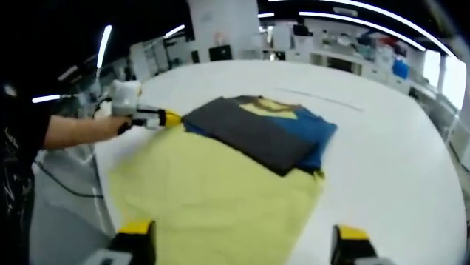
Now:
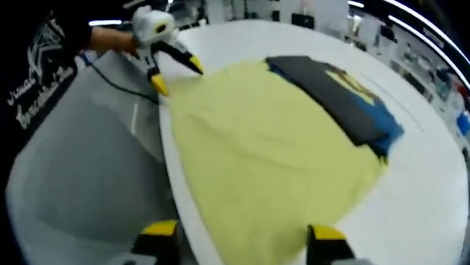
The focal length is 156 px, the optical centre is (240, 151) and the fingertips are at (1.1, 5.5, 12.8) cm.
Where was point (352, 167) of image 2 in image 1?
[282, 201]
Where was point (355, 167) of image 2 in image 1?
[287, 199]
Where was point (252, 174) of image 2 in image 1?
[191, 247]
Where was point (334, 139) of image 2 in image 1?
[259, 179]
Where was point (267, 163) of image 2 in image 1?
[201, 232]
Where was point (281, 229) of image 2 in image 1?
out of view
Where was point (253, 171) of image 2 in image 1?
[191, 244]
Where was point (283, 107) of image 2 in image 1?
[202, 170]
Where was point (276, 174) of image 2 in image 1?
[210, 240]
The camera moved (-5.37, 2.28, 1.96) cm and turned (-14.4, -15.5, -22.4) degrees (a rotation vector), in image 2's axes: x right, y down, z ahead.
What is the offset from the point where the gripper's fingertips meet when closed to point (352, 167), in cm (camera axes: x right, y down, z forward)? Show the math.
Same point in image 1: (282, 201)
Lens distortion: too large to triangulate
Depth by eye ≈ 14.8 cm
Right of the camera ≈ 13.1 cm
Down from the camera ≈ 1.9 cm
From the fingertips = (right, down, depth) − fingertips = (13.1, 1.9, 14.8) − (1.1, 5.5, 12.8) = (12.0, -3.6, 2.0) cm
Between the fingers? no
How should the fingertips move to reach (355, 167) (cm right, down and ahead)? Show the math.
Same point in image 1: (287, 199)
Lens distortion: too large to triangulate
Depth by eye ≈ 14.7 cm
Right of the camera ≈ 13.7 cm
Down from the camera ≈ 1.9 cm
From the fingertips = (right, down, depth) − fingertips = (13.7, 1.9, 14.7) − (1.1, 5.5, 12.8) = (12.6, -3.6, 1.9) cm
Between the fingers? no
